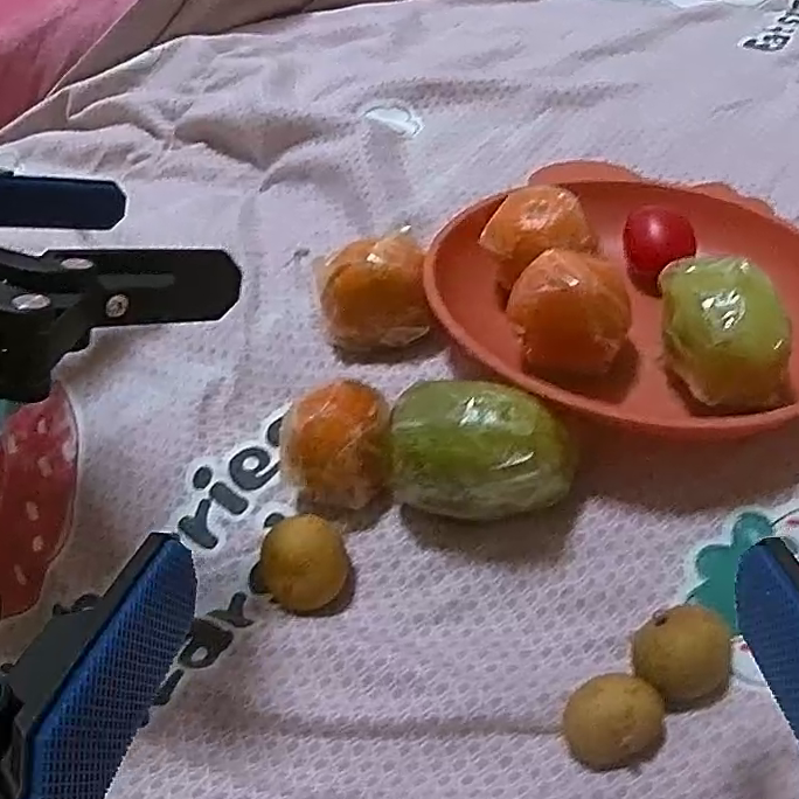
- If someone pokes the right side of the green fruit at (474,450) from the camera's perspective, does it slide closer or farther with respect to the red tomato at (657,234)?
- Farther.
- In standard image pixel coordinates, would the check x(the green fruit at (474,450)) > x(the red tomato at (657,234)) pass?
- No.
